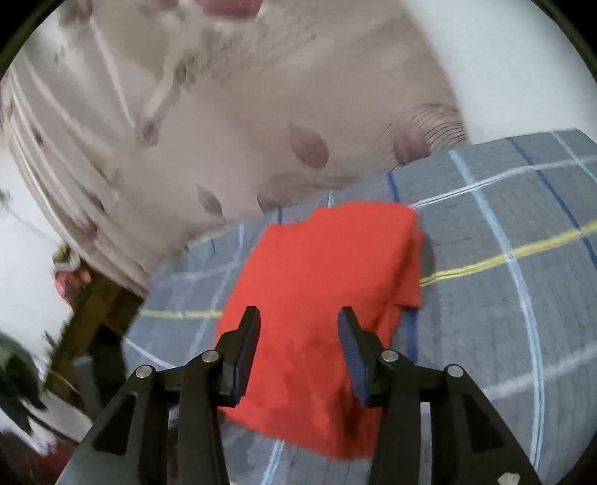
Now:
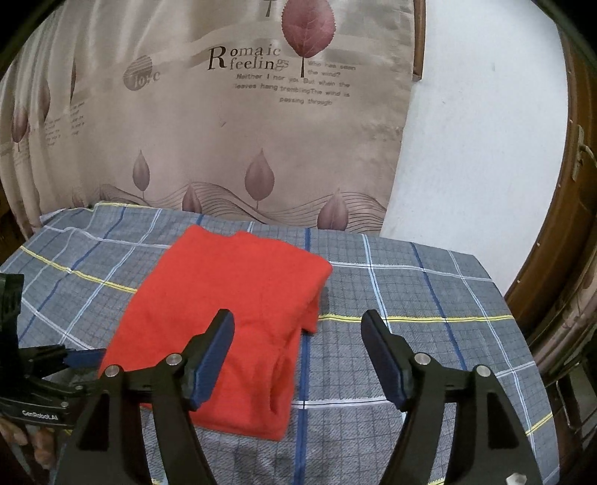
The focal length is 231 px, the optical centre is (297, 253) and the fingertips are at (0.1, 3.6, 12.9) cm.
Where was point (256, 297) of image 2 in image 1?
[336, 283]
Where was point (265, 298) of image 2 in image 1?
[345, 281]
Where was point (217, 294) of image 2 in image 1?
[298, 292]
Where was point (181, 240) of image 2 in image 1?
[261, 246]
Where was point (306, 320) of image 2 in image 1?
[400, 293]
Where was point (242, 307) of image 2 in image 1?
[323, 300]
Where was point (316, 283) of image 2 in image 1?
[400, 241]
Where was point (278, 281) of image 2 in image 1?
[356, 255]
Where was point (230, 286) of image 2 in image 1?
[310, 279]
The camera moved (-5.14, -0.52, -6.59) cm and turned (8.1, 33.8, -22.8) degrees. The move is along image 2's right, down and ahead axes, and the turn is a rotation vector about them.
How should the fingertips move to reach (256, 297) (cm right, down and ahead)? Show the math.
In image 1: (336, 283)
Lens distortion: small
Corrected for the turn = (336, 283) rotated by (-8.1, -33.8, 22.8) degrees = (171, 307)
Disparity in x = 171 − 256 = -85 px
Pixels from centre = 171 − 297 = -126 px
Depth = (focal length × move right − pixels from centre × move ahead) ÷ disparity = (231 × (-5.14) − (-126) × (-6.59)) ÷ (-85) = (-1187.34 − 830.34) ÷ (-85) = -2017.68 ÷ (-85) = 23.7 cm
Right of the camera ≈ -4.4 cm
Down from the camera ≈ 4.7 cm
From the fingertips = (right, down, depth) − fingertips = (-4.4, 4.7, 23.7) − (0.1, 3.6, 12.9) = (-4.5, 1.1, 10.8) cm
Between the fingers? no
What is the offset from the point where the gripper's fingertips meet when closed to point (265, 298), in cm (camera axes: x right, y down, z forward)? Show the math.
In image 1: (345, 281)
Lens distortion: small
Corrected for the turn = (345, 281) rotated by (-8.1, -33.8, 22.8) degrees = (182, 307)
Disparity in x = 182 − 265 = -83 px
Pixels from centre = 182 − 297 = -115 px
Depth = (focal length × move right − pixels from centre × move ahead) ÷ disparity = (231 × (-5.14) − (-115) × (-6.59)) ÷ (-83) = (-1187.34 − 757.85) ÷ (-83) = -1945.19 ÷ (-83) = 23.4 cm
Right of the camera ≈ -3.4 cm
Down from the camera ≈ 4.7 cm
From the fingertips = (right, down, depth) − fingertips = (-3.4, 4.7, 23.4) − (0.1, 3.6, 12.9) = (-3.5, 1.1, 10.5) cm
Between the fingers? no
